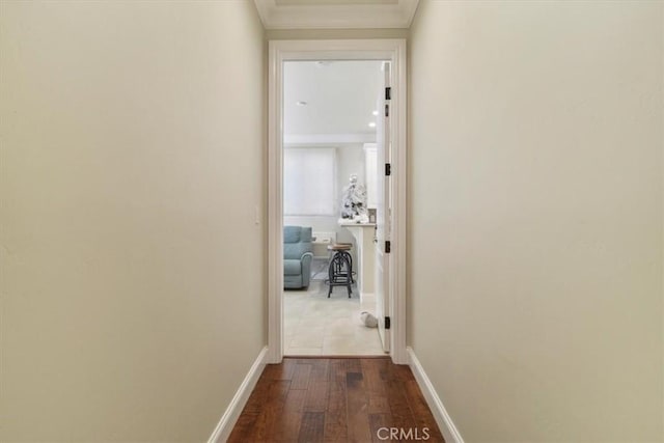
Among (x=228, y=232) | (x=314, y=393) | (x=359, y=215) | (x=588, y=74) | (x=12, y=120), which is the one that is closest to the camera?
(x=12, y=120)

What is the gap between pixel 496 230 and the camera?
3.58ft

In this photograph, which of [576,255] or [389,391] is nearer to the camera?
[576,255]

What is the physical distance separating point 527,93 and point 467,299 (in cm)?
81

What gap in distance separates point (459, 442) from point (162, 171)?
161cm

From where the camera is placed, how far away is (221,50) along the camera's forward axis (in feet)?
5.09

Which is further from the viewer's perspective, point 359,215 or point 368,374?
point 359,215

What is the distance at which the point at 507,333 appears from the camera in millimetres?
1029

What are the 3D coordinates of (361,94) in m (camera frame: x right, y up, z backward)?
(0.38, 1.61, -4.19)

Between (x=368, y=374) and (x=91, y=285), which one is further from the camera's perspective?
(x=368, y=374)

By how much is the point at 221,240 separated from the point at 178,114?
619 mm

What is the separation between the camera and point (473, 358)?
1302mm

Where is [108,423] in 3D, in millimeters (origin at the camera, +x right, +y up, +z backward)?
(-553, -500, -813)

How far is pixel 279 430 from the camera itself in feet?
5.57

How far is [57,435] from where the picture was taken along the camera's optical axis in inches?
26.5

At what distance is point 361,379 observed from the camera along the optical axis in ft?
7.24

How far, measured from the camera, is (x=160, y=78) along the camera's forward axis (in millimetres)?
1016

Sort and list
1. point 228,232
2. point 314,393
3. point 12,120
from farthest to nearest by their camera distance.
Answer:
point 314,393 > point 228,232 > point 12,120

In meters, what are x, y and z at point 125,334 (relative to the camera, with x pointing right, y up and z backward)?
(-0.55, -0.30, -0.87)

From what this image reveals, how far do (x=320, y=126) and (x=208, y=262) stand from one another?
189 inches

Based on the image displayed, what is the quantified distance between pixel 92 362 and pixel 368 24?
2.50 m

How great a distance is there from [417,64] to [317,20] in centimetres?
80

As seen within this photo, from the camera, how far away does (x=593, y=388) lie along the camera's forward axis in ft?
2.26
